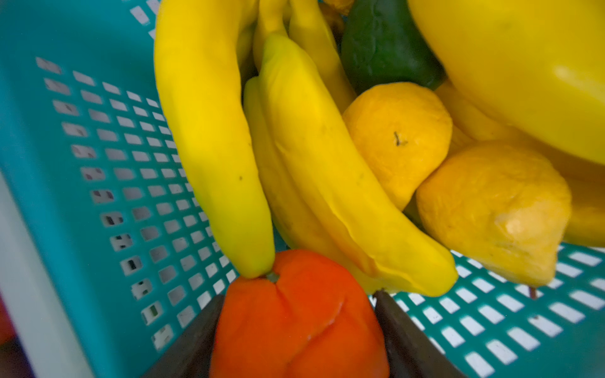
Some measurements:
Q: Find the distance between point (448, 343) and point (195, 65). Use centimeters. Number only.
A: 15.7
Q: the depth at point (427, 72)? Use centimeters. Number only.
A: 10.2
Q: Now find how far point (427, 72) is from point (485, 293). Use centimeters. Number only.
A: 10.8
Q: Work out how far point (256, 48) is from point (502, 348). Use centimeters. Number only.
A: 17.5
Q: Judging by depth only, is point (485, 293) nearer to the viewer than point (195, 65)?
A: no
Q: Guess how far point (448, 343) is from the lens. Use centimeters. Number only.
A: 9.8
